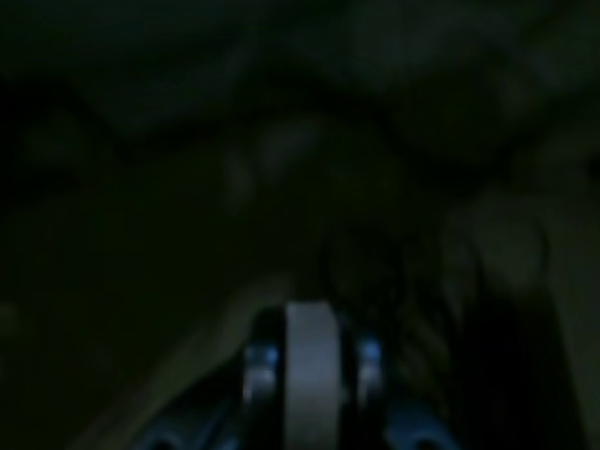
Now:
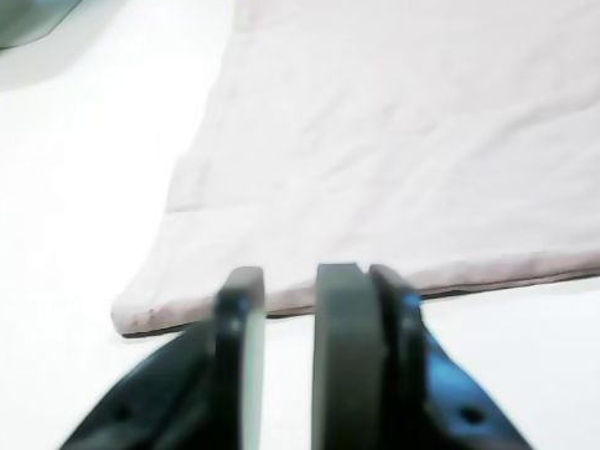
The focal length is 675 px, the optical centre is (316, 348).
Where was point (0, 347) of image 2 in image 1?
out of view
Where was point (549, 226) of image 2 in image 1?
out of view
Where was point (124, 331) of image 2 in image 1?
out of view
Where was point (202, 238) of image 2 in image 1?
out of view
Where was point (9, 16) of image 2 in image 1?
out of view
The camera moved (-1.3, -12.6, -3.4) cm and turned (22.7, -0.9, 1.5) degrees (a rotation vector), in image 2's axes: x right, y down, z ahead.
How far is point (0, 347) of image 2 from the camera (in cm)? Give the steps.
Same point in image 1: out of view, so can't triangulate
Depth by eye ≈ 29.5 cm
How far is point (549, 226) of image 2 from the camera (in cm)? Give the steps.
Same point in image 1: out of view, so can't triangulate
Depth by eye ≈ 27.9 cm
